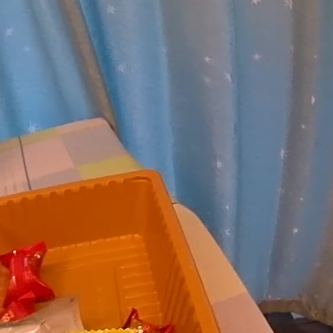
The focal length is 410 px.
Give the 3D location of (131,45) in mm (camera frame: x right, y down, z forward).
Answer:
(-64, -255, 858)

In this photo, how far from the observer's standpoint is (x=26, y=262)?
1.255ft

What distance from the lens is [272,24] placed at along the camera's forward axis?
0.851m

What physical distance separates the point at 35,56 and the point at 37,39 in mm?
41

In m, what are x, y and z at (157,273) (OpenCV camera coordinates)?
(-0.008, 0.100, 0.387)

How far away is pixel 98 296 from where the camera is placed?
38.2 centimetres

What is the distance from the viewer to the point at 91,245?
0.455 m

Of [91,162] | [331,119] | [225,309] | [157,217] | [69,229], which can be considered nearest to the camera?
[225,309]

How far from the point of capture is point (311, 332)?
1.234 m

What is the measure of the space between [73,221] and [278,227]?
2.588ft

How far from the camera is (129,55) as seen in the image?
0.867 metres

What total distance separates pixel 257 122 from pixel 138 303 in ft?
2.174

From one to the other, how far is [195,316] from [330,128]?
81.9cm

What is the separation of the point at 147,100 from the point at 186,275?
0.661m

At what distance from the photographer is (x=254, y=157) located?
0.989m

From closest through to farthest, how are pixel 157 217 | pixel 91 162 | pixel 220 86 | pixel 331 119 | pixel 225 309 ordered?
1. pixel 225 309
2. pixel 157 217
3. pixel 91 162
4. pixel 220 86
5. pixel 331 119

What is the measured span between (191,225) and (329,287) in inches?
35.11

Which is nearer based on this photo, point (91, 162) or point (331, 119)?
point (91, 162)

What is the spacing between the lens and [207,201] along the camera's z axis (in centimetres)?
100.4

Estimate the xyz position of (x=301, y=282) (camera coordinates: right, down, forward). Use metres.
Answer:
(0.423, 0.334, 1.220)

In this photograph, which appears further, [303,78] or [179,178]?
[179,178]

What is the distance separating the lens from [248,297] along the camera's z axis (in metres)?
0.365

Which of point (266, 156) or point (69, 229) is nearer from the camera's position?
point (69, 229)
